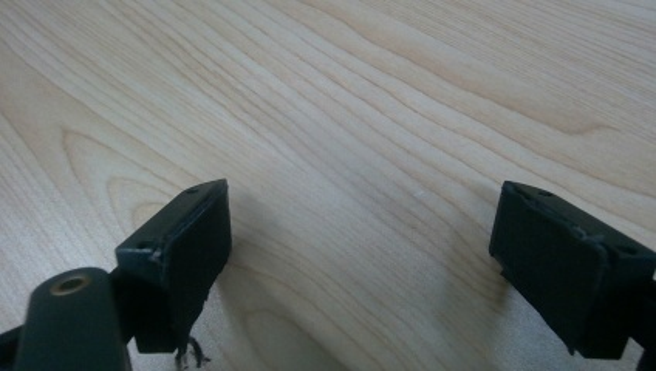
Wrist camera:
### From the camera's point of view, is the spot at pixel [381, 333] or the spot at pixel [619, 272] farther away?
spot at pixel [381, 333]

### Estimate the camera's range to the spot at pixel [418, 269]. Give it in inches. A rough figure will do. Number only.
5

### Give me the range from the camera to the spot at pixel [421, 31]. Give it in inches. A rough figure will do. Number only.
7

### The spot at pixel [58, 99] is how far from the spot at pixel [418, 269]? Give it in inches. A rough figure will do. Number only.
7

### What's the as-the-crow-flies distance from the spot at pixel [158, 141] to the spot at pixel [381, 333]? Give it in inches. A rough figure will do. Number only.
5

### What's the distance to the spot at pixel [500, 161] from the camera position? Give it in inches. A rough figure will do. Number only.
5

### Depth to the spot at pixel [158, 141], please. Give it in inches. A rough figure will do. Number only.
6

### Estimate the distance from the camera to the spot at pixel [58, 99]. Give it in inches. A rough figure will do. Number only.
6

